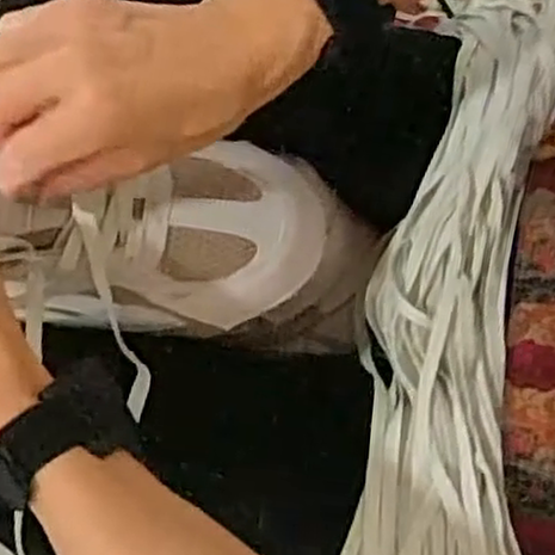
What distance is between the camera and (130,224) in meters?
0.438

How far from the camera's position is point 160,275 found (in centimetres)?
44.1

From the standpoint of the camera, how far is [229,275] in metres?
0.449

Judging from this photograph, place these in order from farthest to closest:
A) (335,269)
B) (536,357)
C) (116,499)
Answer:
(335,269) → (536,357) → (116,499)

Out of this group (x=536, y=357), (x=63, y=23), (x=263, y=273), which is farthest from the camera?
(x=263, y=273)

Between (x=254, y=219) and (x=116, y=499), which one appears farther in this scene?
(x=254, y=219)

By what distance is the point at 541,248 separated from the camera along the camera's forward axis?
0.419 metres

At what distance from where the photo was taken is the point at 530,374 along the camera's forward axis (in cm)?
40.6

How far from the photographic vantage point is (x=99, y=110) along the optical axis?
1.107 feet

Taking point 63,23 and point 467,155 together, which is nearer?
point 63,23

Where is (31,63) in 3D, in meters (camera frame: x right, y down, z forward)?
(-0.095, -0.082, 0.350)

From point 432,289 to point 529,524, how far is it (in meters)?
0.137

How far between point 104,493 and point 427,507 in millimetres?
168

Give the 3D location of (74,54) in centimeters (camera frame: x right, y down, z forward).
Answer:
(-7.7, -8.5, 34.7)

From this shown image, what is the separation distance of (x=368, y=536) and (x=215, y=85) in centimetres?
23.5

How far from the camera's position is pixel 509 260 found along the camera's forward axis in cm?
44.2

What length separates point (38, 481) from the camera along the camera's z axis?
327mm

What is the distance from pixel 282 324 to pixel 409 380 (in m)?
0.093

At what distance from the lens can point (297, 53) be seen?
362mm

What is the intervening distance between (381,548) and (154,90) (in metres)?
0.247

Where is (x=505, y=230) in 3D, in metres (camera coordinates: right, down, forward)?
(0.114, -0.023, 0.442)

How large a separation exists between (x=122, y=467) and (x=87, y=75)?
0.150 metres
